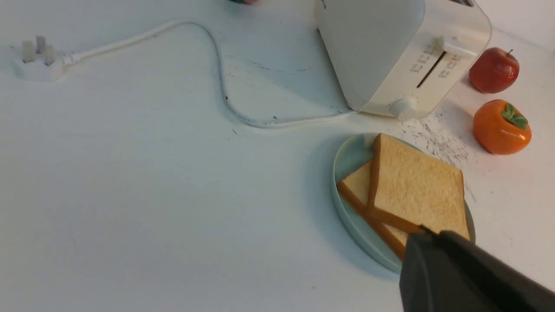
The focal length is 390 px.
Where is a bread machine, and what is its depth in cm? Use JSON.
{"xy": [405, 44], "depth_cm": 42.5}
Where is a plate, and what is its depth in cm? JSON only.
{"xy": [355, 153], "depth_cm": 46.8}
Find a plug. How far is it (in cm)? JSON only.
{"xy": [39, 66], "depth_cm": 34.6}
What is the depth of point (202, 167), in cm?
37.7
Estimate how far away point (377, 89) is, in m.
0.466
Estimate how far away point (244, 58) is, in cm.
50.0
